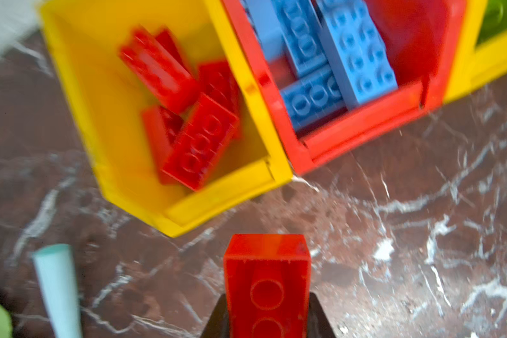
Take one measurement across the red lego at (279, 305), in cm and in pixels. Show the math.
True span ≈ 2.9 cm
Opposite edges: (227, 305), (308, 305)
Span in the image = 308 − 227 = 81 px
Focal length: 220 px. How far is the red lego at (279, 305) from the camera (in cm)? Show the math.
Depth = focal length × true span / span in the image = 220 × 2.9 / 81 = 7.9 cm
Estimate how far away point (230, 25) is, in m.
0.134
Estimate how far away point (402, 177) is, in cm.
19.3
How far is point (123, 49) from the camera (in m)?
0.177
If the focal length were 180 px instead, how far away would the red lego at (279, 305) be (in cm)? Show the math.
Depth = focal length × true span / span in the image = 180 × 2.9 / 81 = 6.4 cm
